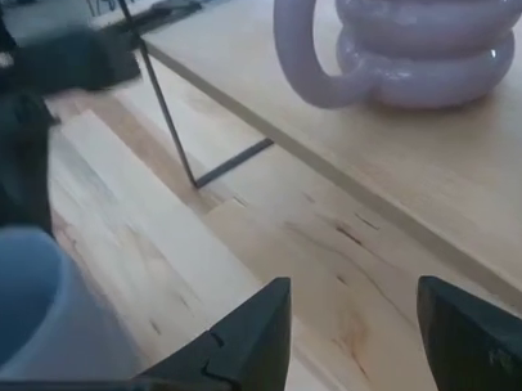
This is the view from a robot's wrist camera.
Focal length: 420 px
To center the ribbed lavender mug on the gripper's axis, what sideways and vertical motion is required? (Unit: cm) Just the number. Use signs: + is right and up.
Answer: (3.7, 6.6)
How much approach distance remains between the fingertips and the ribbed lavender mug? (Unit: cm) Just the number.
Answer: 9.8
